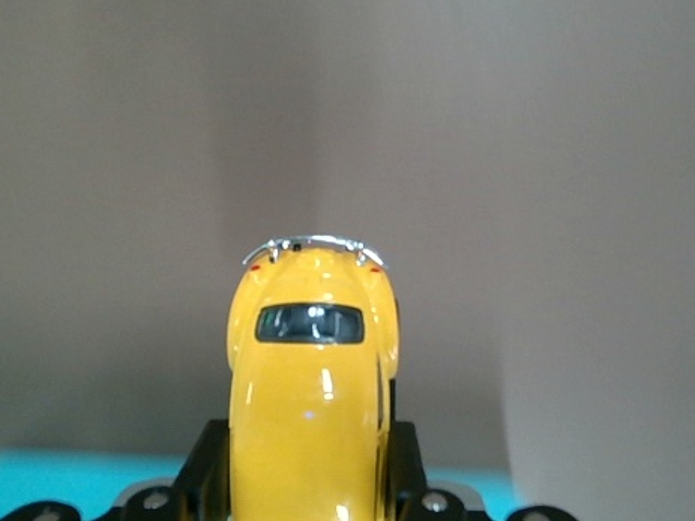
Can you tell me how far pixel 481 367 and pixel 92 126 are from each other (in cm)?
24.4

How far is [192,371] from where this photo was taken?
321mm

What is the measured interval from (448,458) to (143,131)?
0.794 feet

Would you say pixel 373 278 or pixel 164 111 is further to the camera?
pixel 164 111

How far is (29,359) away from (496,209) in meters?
0.268

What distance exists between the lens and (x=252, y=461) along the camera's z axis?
0.144 metres

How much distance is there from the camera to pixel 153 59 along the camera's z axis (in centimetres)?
29.9

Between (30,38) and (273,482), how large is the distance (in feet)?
0.897

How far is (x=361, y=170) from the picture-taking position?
0.304 metres

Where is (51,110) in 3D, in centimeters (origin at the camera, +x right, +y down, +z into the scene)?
(-15.6, -7.9, 30.3)

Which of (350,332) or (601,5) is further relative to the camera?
(601,5)

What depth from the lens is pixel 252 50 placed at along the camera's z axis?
0.973ft

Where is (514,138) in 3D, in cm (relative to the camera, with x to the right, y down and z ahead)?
(8.7, -6.3, 29.9)

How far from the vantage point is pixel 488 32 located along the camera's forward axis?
29.2cm

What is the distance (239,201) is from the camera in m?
0.308

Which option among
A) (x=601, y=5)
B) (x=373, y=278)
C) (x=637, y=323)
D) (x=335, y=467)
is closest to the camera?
(x=335, y=467)

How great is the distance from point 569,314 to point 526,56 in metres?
0.138

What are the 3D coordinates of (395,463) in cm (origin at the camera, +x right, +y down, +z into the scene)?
(1.1, 4.7, 13.6)

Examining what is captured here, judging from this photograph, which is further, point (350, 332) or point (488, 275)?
point (488, 275)

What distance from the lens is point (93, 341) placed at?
0.320 metres

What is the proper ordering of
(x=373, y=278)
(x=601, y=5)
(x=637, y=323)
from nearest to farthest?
(x=373, y=278) → (x=601, y=5) → (x=637, y=323)

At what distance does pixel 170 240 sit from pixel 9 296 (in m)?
0.095

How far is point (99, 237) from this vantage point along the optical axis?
0.312m
